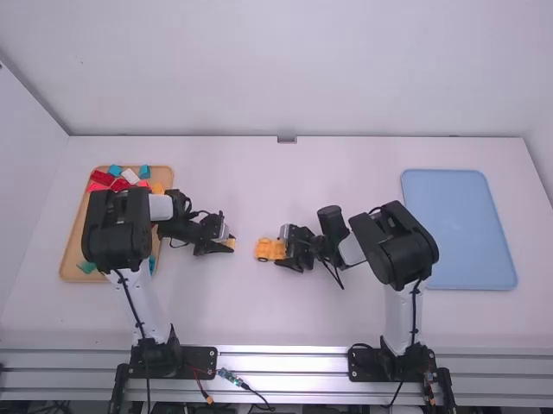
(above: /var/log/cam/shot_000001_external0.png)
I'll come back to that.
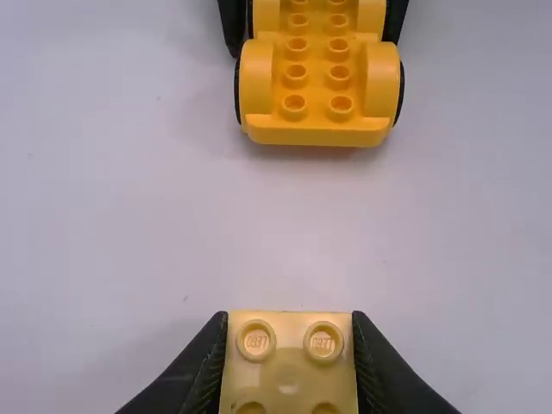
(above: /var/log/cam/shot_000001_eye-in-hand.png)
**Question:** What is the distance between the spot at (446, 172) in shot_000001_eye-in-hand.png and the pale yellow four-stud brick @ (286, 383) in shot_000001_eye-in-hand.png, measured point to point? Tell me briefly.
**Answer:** Around 3.8 inches.

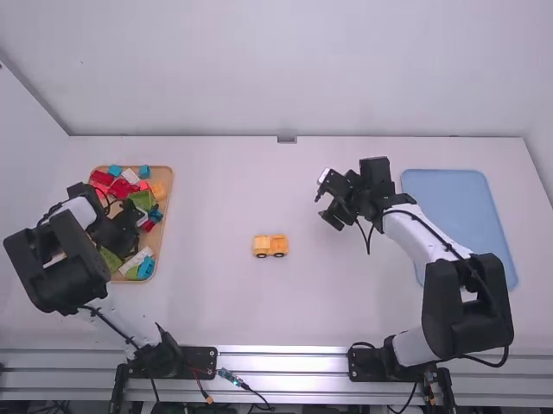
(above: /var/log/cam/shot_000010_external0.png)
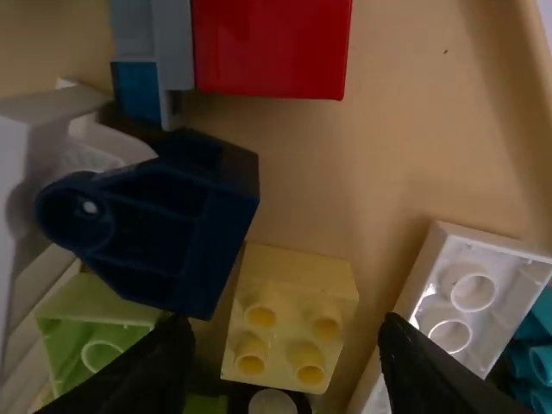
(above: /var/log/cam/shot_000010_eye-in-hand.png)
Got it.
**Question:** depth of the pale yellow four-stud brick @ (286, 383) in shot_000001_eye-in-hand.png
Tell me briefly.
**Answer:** Estimated at 3.1 inches.

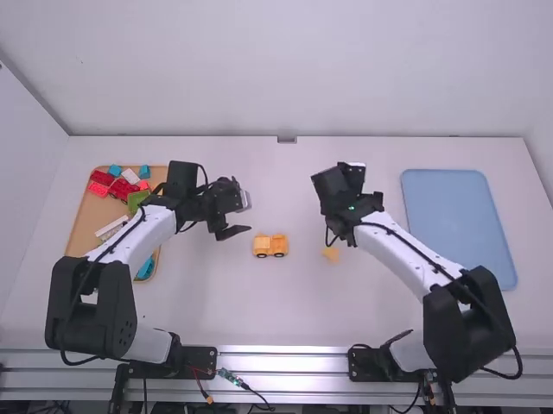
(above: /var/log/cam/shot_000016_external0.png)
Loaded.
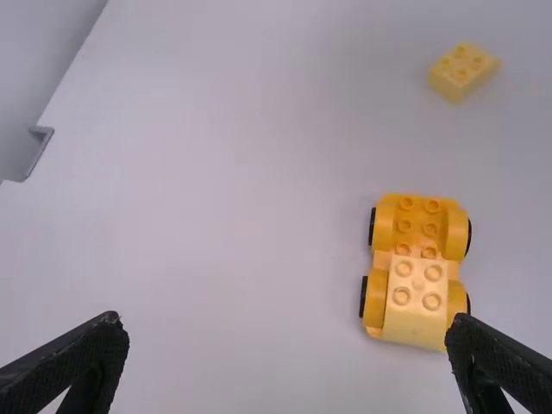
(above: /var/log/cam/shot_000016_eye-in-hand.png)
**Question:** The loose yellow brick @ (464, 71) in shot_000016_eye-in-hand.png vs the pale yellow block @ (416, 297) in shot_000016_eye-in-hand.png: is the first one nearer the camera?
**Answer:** No

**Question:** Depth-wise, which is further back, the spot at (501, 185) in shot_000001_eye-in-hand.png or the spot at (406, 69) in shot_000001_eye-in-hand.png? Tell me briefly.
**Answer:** The spot at (406, 69) in shot_000001_eye-in-hand.png is deeper.

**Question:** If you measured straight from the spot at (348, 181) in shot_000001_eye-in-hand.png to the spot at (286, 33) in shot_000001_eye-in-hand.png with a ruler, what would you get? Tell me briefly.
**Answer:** roughly 2.6 inches

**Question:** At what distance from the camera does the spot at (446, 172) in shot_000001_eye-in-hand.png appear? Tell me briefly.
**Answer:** It's about 5.0 inches away.

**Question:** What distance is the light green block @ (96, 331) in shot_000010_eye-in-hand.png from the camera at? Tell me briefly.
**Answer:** Depth: 3.4 inches.

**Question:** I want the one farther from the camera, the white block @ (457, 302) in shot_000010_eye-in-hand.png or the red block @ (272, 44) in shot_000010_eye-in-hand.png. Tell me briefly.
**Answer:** The white block is further away.

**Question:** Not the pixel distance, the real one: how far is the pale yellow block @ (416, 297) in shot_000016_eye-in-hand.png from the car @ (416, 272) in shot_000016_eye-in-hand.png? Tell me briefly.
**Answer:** Just about 0.6 inches.

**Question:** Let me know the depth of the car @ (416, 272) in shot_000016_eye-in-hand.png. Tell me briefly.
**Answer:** Around 7.5 inches.

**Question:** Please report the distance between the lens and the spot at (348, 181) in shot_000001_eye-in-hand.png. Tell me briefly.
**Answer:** 5.0 inches from the camera.

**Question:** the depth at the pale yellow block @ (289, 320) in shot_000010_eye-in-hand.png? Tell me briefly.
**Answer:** Around 3.6 inches.

